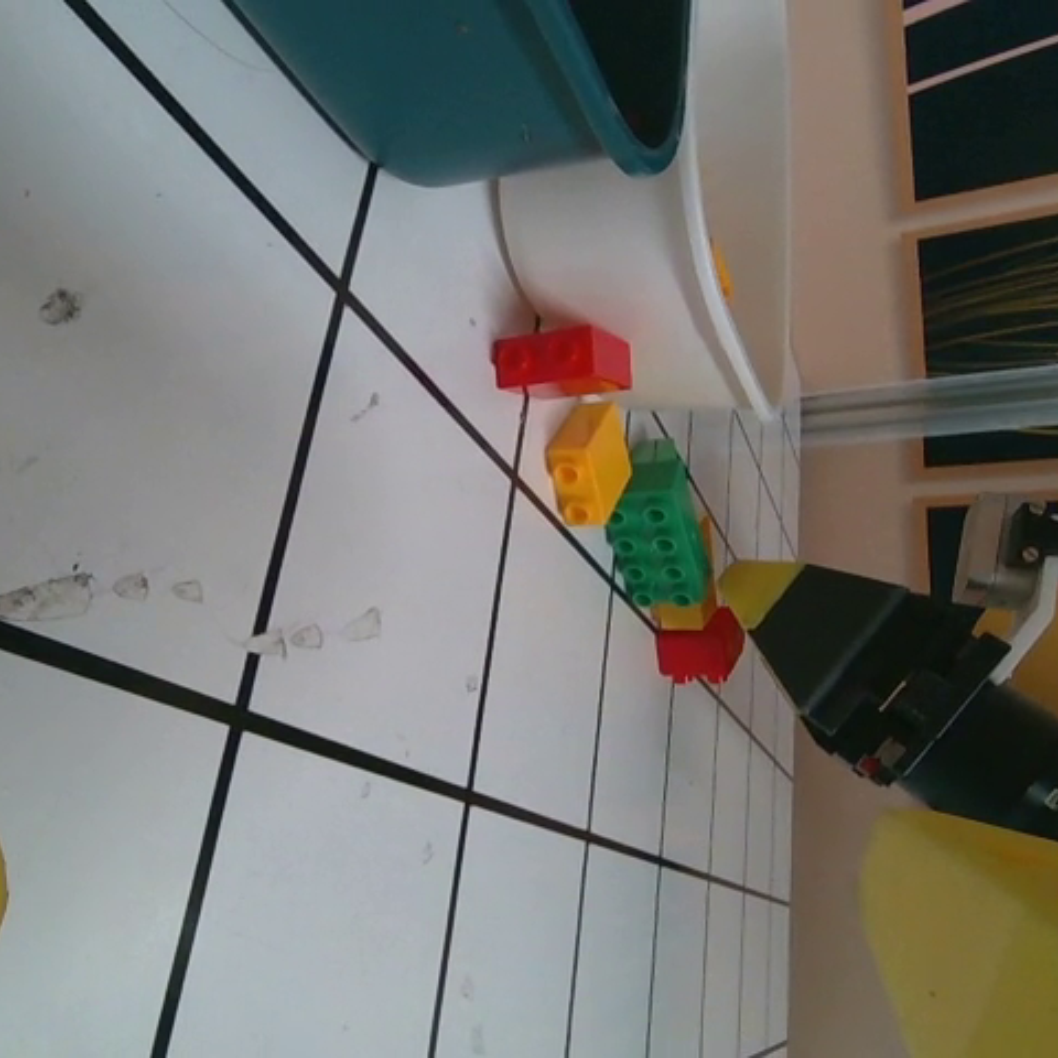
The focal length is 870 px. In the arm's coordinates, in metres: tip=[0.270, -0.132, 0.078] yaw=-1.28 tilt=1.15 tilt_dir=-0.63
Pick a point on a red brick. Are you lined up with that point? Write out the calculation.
Red brick: at (563, 358)
Spot straight below the gripper: (20, 794)
Offset right in the picture ≈ 0.155 m
Offset up in the picture ≈ 0.106 m
Picture right, in the arm's axes = (cos(yaw), sin(yaw)) = (cos(-1.28), sin(-1.28)) = (0.287, -0.958)
Picture up, in the arm's axes = (-sin(yaw), cos(yaw)) = (0.958, 0.287)
Move = offset right × picture right + offset up × picture up = 0.155 × (0.287, -0.958) + 0.106 × (0.958, 0.287) = (0.146, -0.118) m
New position = tip + move = (0.270, -0.132) + (0.146, -0.118) = (0.416, -0.250) m
Length of the move = √(0.146² + (-0.118)²) = 0.188 m
Lined up (within 0.02 m)? 0.188 ≥ 0.02, so no
